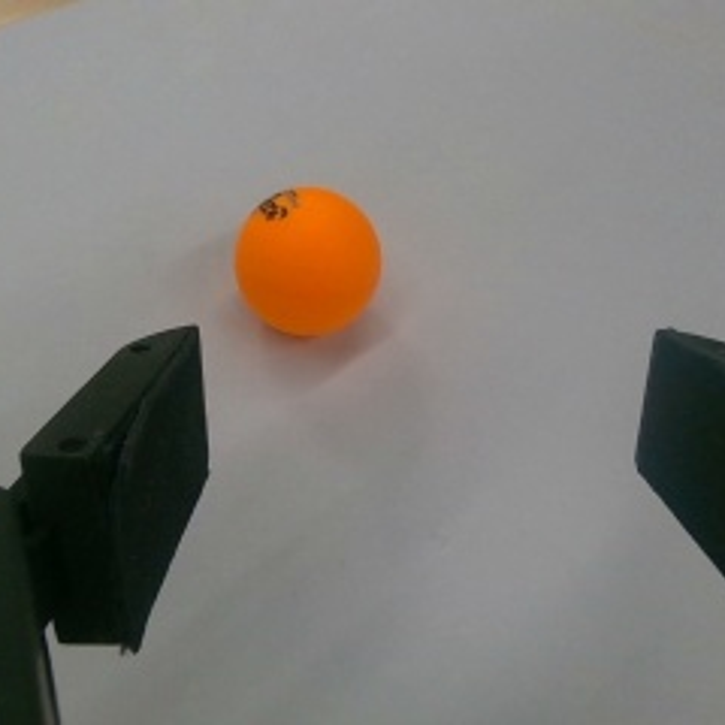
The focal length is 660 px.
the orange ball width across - 3.9 centimeters
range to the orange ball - 16.6 centimeters
